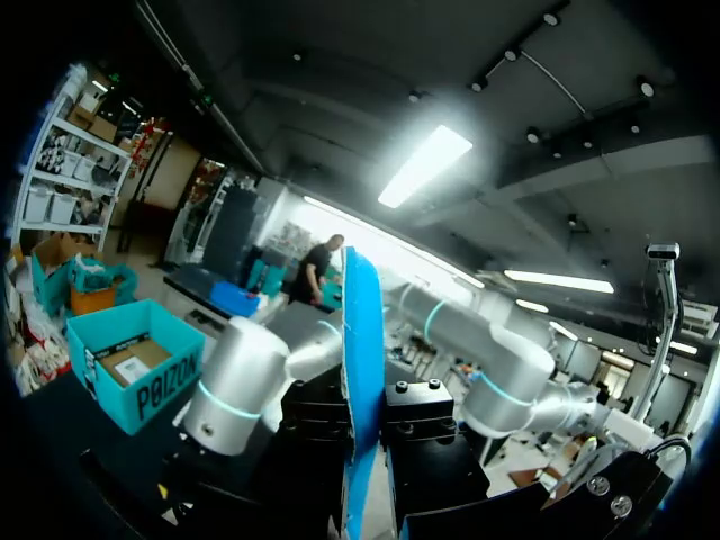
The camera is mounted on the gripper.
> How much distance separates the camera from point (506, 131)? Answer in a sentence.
Point (506, 131) appears at a camera distance of 1731 mm.
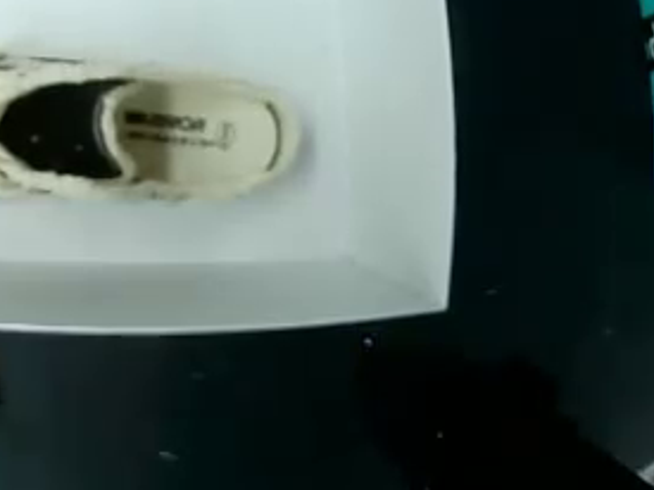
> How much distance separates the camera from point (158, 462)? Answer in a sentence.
Point (158, 462) appears at a camera distance of 357 mm.
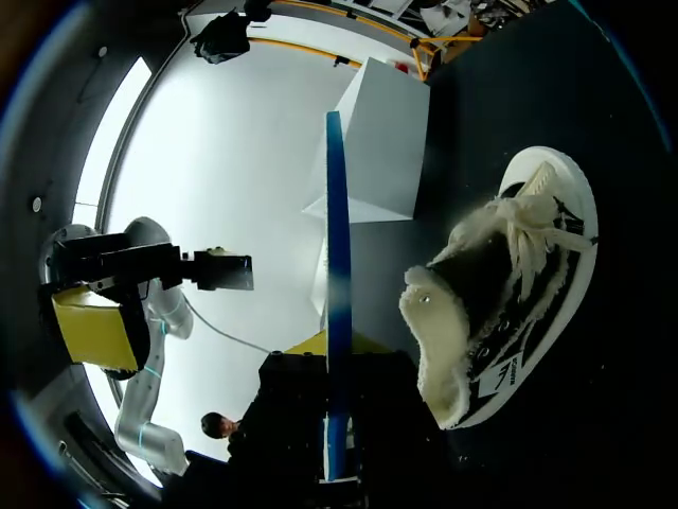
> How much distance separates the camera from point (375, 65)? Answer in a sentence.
Point (375, 65) appears at a camera distance of 300 mm.
